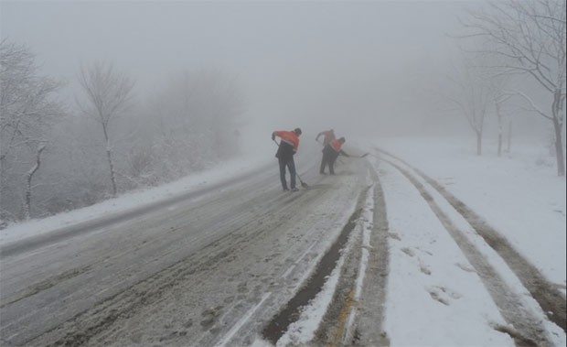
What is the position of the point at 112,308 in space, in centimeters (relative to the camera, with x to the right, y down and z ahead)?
(-170, 133, 316)

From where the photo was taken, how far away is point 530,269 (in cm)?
381

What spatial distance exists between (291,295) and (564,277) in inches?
123

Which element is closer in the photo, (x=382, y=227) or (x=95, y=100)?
(x=382, y=227)

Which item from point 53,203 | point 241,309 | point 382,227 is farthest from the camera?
point 53,203

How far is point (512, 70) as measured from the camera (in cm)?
1220

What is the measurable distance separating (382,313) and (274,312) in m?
0.98

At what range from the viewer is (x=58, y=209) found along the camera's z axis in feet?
37.3

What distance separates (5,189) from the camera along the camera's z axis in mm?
12016

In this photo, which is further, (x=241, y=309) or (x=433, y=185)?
(x=433, y=185)

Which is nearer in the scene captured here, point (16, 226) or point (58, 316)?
point (58, 316)

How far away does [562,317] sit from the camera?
292 centimetres

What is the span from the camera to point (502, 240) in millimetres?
4781

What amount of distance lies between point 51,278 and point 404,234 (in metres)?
4.92

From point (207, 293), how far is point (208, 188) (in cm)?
797

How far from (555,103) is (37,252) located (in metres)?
15.8

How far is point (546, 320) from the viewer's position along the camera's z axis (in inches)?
112

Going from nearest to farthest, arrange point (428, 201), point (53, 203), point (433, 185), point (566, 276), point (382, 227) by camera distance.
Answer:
point (566, 276) < point (382, 227) < point (428, 201) < point (433, 185) < point (53, 203)

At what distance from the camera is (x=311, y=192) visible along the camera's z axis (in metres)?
8.79

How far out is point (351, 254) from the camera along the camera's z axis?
4.28 m

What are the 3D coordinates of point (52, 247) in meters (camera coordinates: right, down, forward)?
(-3.88, 1.25, 5.36)

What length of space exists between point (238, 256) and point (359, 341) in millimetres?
2204

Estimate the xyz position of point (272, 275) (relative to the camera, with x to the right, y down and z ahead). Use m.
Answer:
(-0.13, 1.18, 3.72)
